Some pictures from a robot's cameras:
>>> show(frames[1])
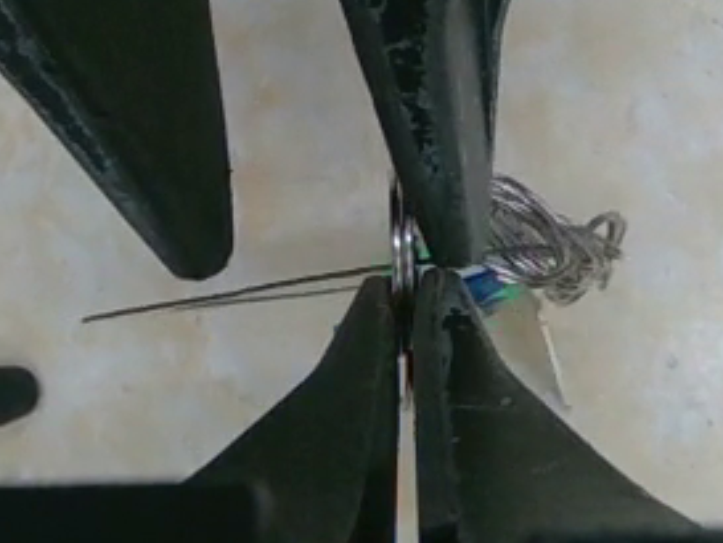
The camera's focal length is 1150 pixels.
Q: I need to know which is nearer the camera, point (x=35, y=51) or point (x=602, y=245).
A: Between point (x=35, y=51) and point (x=602, y=245), the one closer to the camera is point (x=35, y=51).
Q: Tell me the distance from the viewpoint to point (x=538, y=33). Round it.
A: Along the camera's viewing axis, point (x=538, y=33) is 0.34 metres out.
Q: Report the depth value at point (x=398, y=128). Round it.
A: The distance from the camera to point (x=398, y=128) is 0.12 metres.
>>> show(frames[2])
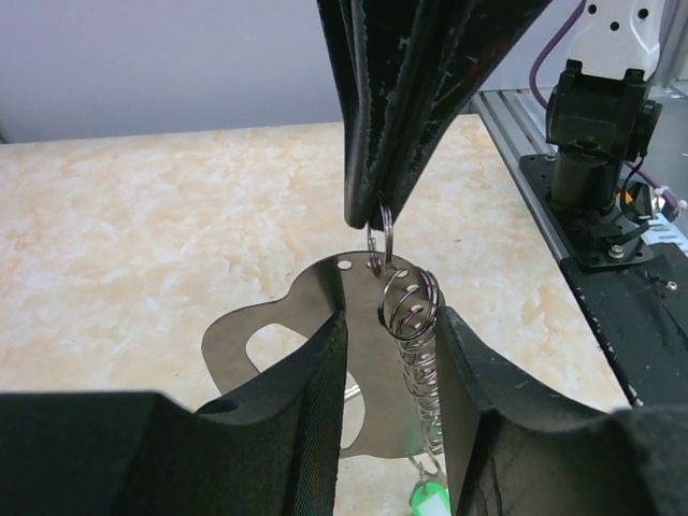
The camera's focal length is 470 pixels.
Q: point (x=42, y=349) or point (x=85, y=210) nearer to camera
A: Of point (x=85, y=210) and point (x=42, y=349), the one nearer the lens is point (x=42, y=349).
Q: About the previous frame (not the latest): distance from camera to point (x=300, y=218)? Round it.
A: The estimated depth of point (x=300, y=218) from the camera is 0.36 metres.
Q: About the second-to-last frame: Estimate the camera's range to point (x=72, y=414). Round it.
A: The scene depth at point (x=72, y=414) is 0.38 metres.
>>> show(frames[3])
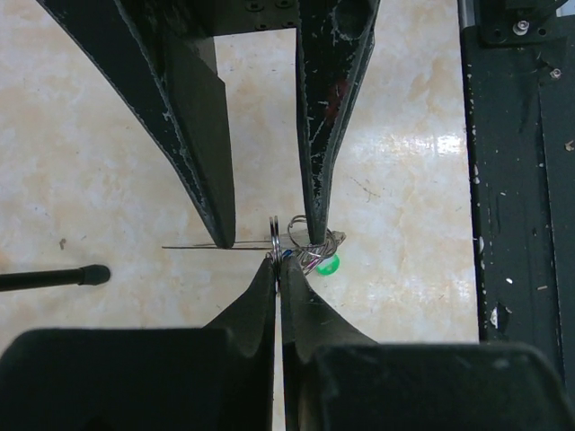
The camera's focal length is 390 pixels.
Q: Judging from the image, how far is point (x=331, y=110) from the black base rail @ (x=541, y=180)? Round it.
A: Measured in 3D, the distance from point (x=331, y=110) to the black base rail @ (x=541, y=180) is 0.34 metres.
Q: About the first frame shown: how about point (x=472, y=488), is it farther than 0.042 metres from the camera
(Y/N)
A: Y
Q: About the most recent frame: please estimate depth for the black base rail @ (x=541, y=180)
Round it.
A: The z-distance from the camera to the black base rail @ (x=541, y=180) is 0.35 metres.
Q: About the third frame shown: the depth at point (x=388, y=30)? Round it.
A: Measured from the camera, point (x=388, y=30) is 0.38 metres away.
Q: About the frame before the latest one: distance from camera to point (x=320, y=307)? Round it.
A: Measured from the camera, point (x=320, y=307) is 0.15 metres away.
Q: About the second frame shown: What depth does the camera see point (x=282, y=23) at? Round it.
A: Point (x=282, y=23) lies at roughly 0.64 metres from the camera.
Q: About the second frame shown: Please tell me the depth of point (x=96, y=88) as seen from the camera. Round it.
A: From the lens, point (x=96, y=88) is about 0.71 metres away.
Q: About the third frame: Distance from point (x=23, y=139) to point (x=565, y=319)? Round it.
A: Straight-line distance, point (x=565, y=319) to point (x=23, y=139): 0.53 metres.
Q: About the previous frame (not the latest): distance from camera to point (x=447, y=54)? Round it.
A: Along the camera's viewing axis, point (x=447, y=54) is 0.09 metres out.
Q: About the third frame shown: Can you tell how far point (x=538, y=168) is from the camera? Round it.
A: The photo places point (x=538, y=168) at a depth of 0.35 metres.
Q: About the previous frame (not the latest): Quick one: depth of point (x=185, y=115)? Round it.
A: Seen from the camera, point (x=185, y=115) lies at a depth of 0.73 metres.
